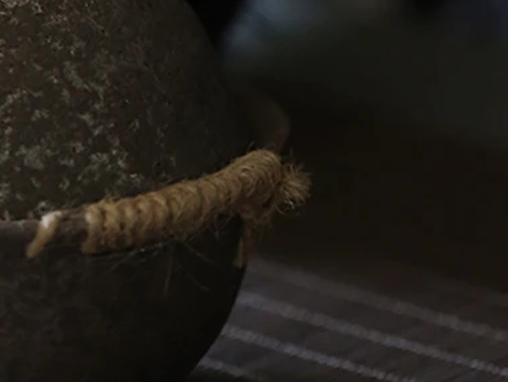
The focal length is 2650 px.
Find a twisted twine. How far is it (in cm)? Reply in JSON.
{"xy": [187, 207], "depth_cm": 46.0}
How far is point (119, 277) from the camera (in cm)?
46.3
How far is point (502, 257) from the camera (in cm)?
57.2
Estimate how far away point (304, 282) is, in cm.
56.4
